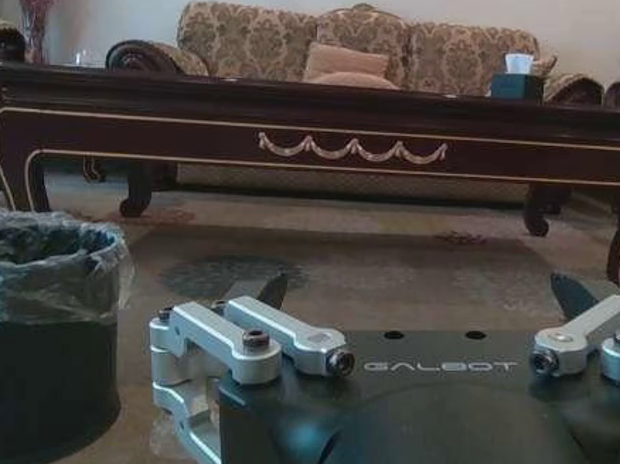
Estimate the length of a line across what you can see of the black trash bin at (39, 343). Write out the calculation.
True size ≈ 35.0 cm
Endpoints: (39, 214), (39, 463)
Size in the image = 463 - 214 = 249 px
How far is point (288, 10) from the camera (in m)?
3.372
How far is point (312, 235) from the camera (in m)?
1.930
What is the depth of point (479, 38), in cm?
319.3
